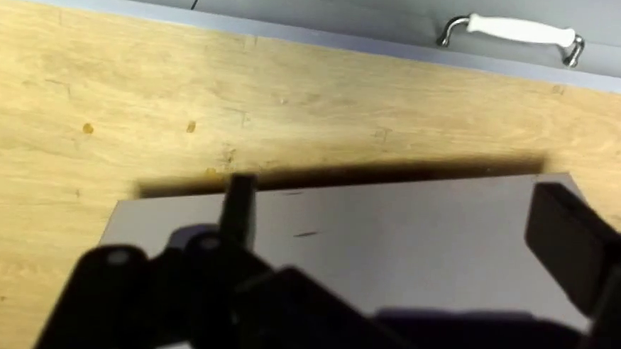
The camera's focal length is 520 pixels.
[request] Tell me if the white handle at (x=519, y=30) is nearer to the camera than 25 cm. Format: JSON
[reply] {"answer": false}
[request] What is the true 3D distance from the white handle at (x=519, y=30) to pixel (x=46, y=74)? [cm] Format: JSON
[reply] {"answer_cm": 45.6}
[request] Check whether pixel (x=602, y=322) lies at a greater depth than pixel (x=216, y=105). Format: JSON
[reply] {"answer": false}
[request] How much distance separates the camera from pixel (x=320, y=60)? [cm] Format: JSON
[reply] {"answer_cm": 43.9}
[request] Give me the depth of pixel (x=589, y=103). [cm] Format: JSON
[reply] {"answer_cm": 46.3}
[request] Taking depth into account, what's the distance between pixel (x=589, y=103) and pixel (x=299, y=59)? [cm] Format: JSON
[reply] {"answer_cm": 25.5}
